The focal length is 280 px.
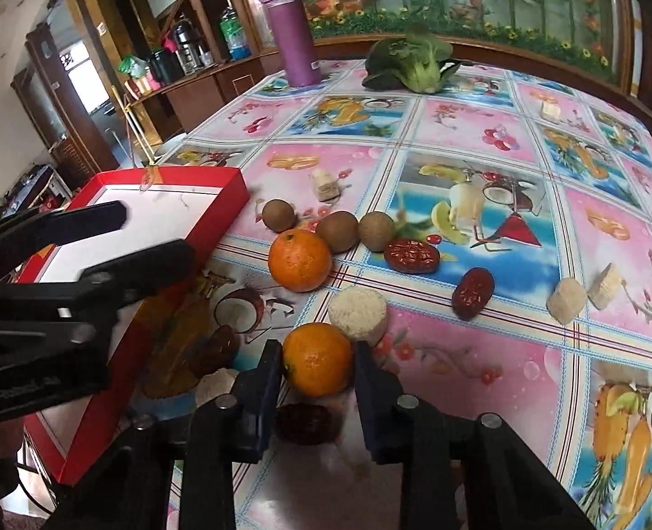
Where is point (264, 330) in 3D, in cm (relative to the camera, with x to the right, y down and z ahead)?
(-3.3, 3.5, 14.7)

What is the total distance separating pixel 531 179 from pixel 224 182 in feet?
0.85

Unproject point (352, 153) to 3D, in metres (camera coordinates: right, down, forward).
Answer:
(0.024, -0.100, 0.239)

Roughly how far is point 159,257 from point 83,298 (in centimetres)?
3.8

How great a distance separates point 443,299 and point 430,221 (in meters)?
0.06

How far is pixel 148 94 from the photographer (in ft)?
4.20

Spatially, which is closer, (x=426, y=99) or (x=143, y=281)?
(x=143, y=281)

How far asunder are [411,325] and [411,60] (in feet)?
1.09

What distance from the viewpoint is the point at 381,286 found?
0.498 ft

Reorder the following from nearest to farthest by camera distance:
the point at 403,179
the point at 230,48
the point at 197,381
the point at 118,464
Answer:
1. the point at 118,464
2. the point at 197,381
3. the point at 403,179
4. the point at 230,48

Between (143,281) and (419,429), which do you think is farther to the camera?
(143,281)

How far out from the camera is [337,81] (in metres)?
0.40

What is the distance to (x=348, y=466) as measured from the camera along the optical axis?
0.10 metres

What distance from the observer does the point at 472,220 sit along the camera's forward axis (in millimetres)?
168

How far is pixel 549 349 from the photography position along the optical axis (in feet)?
0.35

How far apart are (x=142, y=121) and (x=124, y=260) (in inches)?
86.32

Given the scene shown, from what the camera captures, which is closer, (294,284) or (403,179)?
(294,284)

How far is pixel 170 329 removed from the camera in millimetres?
158

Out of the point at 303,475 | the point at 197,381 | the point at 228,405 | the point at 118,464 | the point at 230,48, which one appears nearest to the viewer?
the point at 118,464

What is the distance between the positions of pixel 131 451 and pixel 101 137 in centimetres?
392.2

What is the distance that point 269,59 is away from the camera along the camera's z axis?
1.11 m

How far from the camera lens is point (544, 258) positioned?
0.14m

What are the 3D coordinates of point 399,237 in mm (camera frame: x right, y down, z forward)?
(46, -17, 171)
